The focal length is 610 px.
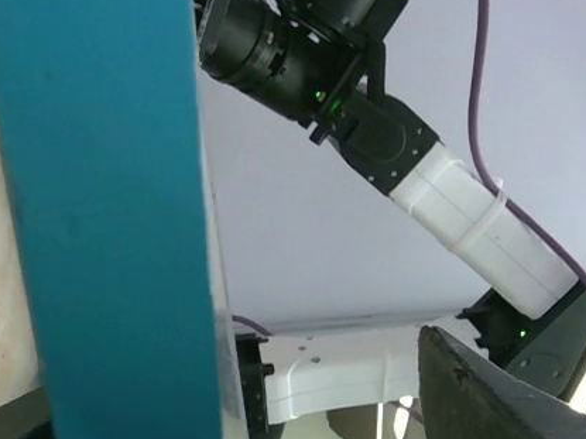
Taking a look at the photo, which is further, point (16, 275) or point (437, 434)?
point (16, 275)

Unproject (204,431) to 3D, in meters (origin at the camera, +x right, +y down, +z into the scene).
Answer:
(-0.009, 0.022, 0.061)

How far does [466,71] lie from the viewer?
2.394 feet

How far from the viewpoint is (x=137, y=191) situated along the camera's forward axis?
0.055 meters

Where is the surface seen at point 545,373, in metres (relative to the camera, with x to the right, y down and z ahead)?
(0.213, 0.130, 0.506)

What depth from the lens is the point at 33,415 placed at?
0.289ft

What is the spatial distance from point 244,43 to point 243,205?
0.421 m

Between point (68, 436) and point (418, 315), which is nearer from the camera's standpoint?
point (68, 436)

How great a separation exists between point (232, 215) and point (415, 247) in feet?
0.878

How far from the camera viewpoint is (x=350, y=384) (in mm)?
517

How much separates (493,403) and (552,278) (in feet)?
1.448

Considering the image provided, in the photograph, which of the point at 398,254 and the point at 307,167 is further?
the point at 398,254

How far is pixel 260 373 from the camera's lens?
500mm

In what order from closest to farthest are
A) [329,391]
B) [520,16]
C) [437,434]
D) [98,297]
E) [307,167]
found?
[98,297] → [437,434] → [329,391] → [520,16] → [307,167]

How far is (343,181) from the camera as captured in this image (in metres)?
0.795

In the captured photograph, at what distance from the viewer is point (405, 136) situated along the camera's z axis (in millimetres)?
433

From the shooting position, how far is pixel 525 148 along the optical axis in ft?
2.628

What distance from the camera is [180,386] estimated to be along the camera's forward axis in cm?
5.9

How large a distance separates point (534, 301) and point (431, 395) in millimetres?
408

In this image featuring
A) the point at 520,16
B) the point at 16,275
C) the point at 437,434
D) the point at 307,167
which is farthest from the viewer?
the point at 307,167

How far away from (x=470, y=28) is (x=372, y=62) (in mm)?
331

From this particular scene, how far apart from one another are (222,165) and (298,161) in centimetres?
9.5

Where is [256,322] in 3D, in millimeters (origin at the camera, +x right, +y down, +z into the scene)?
(-56, 157, 916)
